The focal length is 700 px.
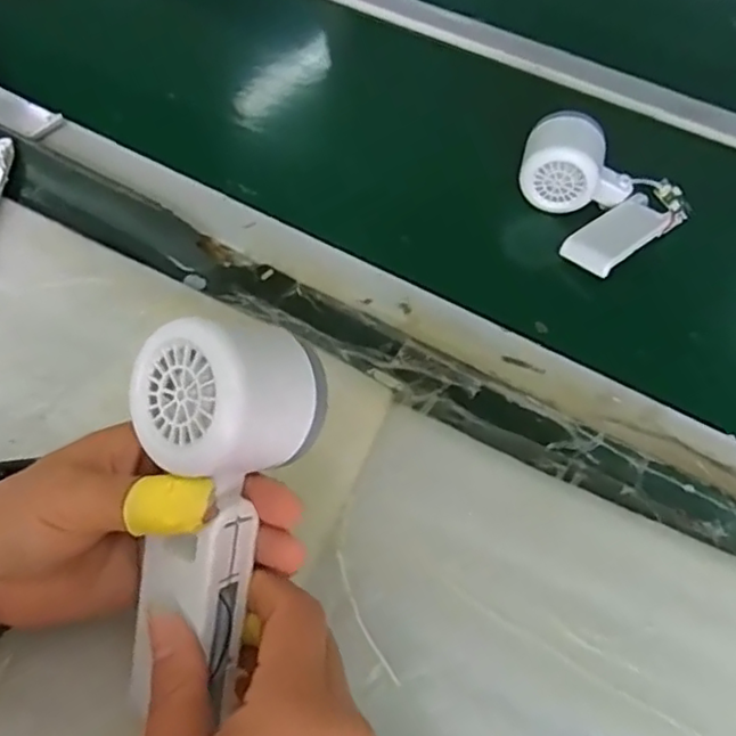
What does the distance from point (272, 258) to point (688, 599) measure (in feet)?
1.082

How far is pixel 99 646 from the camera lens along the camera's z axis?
12.83 inches

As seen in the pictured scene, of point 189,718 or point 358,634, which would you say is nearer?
point 189,718

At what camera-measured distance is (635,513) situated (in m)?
0.389

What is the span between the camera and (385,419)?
0.407 m

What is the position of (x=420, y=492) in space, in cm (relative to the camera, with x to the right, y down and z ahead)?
(2.9, 6.9, 38.4)

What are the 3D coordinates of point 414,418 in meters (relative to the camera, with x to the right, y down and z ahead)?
(0.027, 0.030, 0.411)

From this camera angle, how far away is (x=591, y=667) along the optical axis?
1.118ft

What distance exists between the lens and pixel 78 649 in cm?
32.5

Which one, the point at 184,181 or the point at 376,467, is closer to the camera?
the point at 376,467

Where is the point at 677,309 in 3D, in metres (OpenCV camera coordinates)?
(0.217, -0.041, 0.489)

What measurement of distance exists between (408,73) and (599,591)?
604 millimetres

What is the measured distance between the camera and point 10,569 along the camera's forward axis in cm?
26.3

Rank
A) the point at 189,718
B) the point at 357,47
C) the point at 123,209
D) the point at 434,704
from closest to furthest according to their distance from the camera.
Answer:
the point at 189,718
the point at 434,704
the point at 123,209
the point at 357,47

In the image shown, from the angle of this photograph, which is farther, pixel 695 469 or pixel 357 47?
pixel 357 47

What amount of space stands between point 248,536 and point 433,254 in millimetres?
644

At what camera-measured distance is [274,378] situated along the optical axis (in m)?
0.254

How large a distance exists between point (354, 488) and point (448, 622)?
0.084m

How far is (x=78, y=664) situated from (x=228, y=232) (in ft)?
0.970

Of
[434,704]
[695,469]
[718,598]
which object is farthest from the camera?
[695,469]

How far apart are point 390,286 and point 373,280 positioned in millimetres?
13

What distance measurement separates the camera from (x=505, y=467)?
15.76 inches

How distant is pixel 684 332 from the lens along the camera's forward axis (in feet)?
1.582
